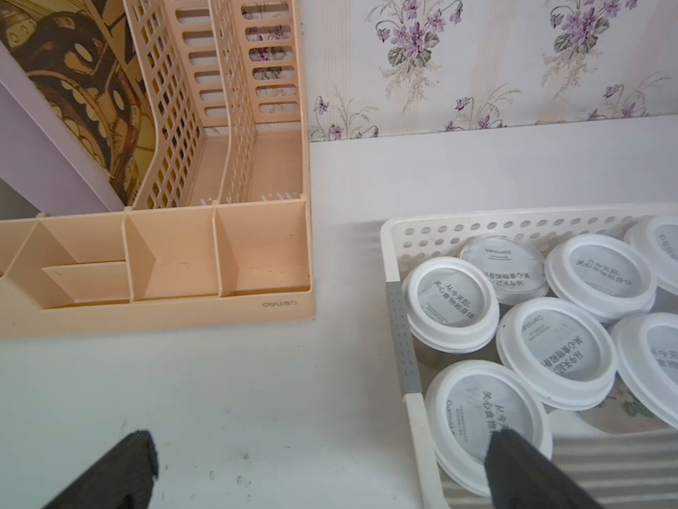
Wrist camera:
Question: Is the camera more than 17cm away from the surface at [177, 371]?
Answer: Yep

